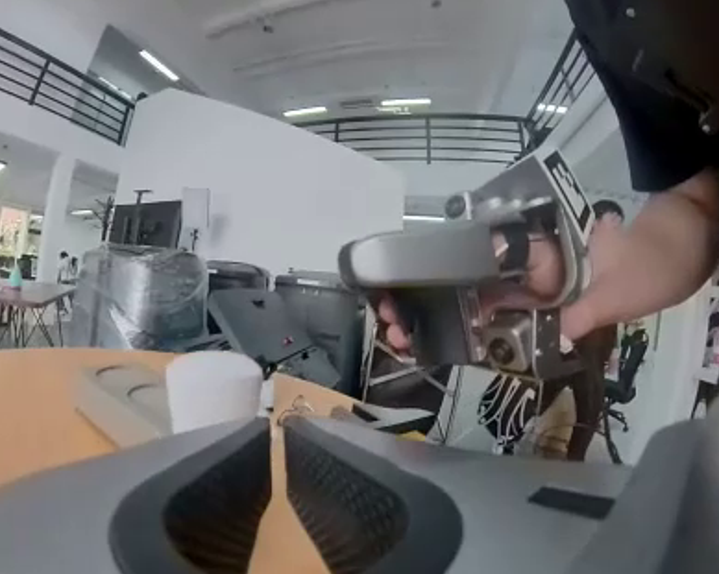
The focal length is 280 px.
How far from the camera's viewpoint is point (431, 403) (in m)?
2.17

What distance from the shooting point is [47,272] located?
268.7 cm

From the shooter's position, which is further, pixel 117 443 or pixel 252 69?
pixel 252 69

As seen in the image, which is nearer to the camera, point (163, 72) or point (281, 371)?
point (281, 371)

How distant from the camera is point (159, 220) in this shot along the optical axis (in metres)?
3.06

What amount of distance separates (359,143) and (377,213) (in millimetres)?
3263

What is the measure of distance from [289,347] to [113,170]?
5458 millimetres

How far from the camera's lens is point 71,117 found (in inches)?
105.04

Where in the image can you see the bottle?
(211, 386)

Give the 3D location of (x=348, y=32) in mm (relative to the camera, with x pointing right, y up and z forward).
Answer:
(144, 6337, 5539)

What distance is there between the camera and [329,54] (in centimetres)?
624.4

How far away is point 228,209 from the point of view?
339.5 centimetres

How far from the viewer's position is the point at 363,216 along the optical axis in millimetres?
3185

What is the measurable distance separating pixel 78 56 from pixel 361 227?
611.8 centimetres

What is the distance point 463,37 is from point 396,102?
2843 mm

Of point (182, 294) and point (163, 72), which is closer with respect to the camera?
point (182, 294)

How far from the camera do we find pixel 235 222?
337.1 centimetres

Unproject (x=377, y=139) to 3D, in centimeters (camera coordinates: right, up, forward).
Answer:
(48.7, 297.1, 534.7)
